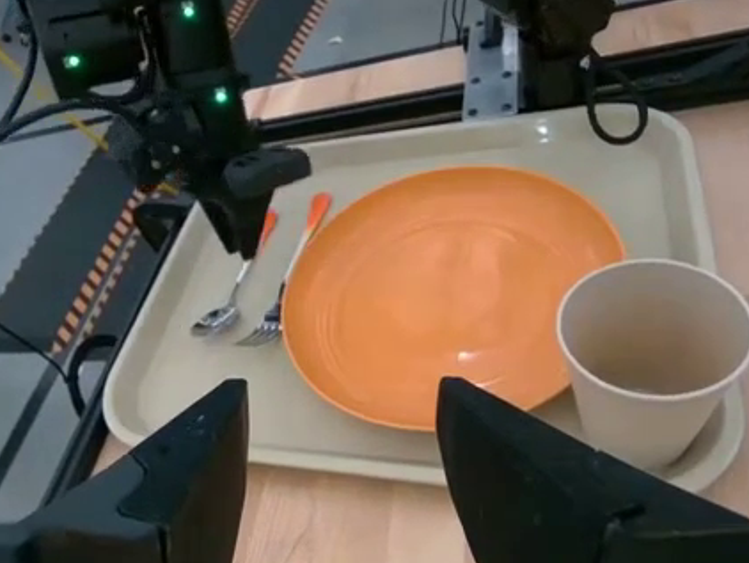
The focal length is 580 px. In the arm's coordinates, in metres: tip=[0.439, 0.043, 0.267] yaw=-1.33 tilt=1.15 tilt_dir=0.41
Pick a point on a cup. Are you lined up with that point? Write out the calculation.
Cup: pixel (657, 329)
Going straight down, the gripper lands: below the image
Error right in the image ~ 0.126 m
Error up in the image ~ 0.146 m
Image right, in the arm's axes = (cos(yaw), sin(yaw)) = (cos(-1.33), sin(-1.33)) = (0.238, -0.971)
Image up, in the arm's axes = (-sin(yaw), cos(yaw)) = (0.971, 0.238)
Move = error right * image right + error up * image up = 0.126 * (0.238, -0.971) + 0.146 * (0.971, 0.238) = (0.172, -0.088) m
New position = tip + move = (0.439, 0.043) + (0.172, -0.088) = (0.611, -0.045) m
Length of the move = sqrt(0.172**2 + (-0.088)**2) = 0.193 m
Lined up (within 0.02 m)? 0.193 >= 0.02, so no
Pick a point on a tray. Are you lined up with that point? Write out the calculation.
Tray: pixel (638, 180)
Going straight down, the gripper lands: below the image
Error right in the image ~ 0.185 m
Error up in the image ~ 0.323 m
Image right, in the arm's axes = (cos(yaw), sin(yaw)) = (cos(-1.33), sin(-1.33)) = (0.238, -0.971)
Image up, in the arm's axes = (-sin(yaw), cos(yaw)) = (0.971, 0.238)
Move = error right * image right + error up * image up = 0.185 * (0.238, -0.971) + 0.323 * (0.971, 0.238) = (0.358, -0.103) m
New position = tip + move = (0.439, 0.043) + (0.358, -0.103) = (0.797, -0.060) m
Length of the move = sqrt(0.358**2 + (-0.103)**2) = 0.373 m
Lined up (within 0.02 m)? 0.373 >= 0.02, so no
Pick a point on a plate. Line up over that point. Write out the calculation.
Plate: pixel (432, 277)
Going straight down, the gripper lands: below the image
Error right in the image ~ 0.015 m
Error up in the image ~ 0.278 m
Image right, in the arm's axes = (cos(yaw), sin(yaw)) = (cos(-1.33), sin(-1.33)) = (0.238, -0.971)
Image up, in the arm's axes = (-sin(yaw), cos(yaw)) = (0.971, 0.238)
Move = error right * image right + error up * image up = 0.015 * (0.238, -0.971) + 0.278 * (0.971, 0.238) = (0.274, 0.052) m
New position = tip + move = (0.439, 0.043) + (0.274, 0.052) = (0.713, 0.095) m
Length of the move = sqrt(0.274**2 + 0.052**2) = 0.279 m
Lined up before moving (within 0.02 m)? 0.279 >= 0.02, so no
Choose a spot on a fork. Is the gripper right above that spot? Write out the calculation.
Fork: pixel (267, 331)
Going straight down, the gripper lands: below the image
Error right in the image ~ -0.129 m
Error up in the image ~ 0.267 m
Image right, in the arm's axes = (cos(yaw), sin(yaw)) = (cos(-1.33), sin(-1.33)) = (0.238, -0.971)
Image up, in the arm's axes = (-sin(yaw), cos(yaw)) = (0.971, 0.238)
Move = error right * image right + error up * image up = -0.129 * (0.238, -0.971) + 0.267 * (0.971, 0.238) = (0.229, 0.189) m
New position = tip + move = (0.439, 0.043) + (0.229, 0.189) = (0.668, 0.232) m
Length of the move = sqrt(0.229**2 + 0.189**2) = 0.297 m
Lined up (within 0.02 m)? 0.297 >= 0.02, so no
